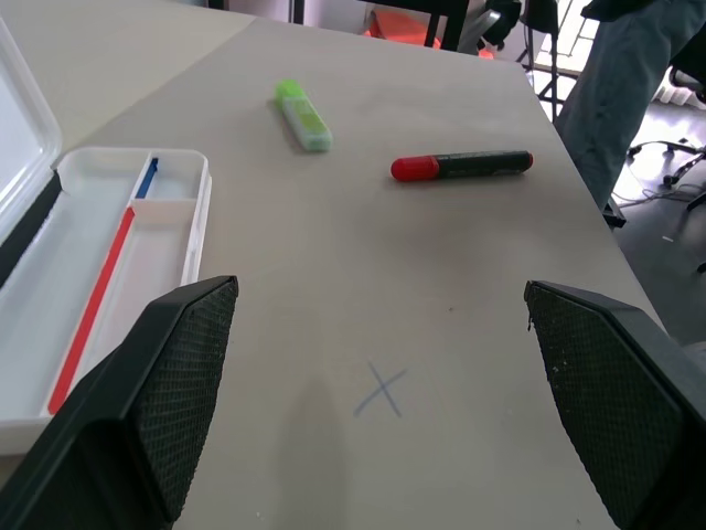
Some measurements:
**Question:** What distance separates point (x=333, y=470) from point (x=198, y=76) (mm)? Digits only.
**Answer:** 415

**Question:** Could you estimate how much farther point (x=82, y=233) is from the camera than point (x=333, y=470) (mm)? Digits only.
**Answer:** 83

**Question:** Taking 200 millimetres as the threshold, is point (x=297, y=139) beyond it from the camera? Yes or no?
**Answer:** yes

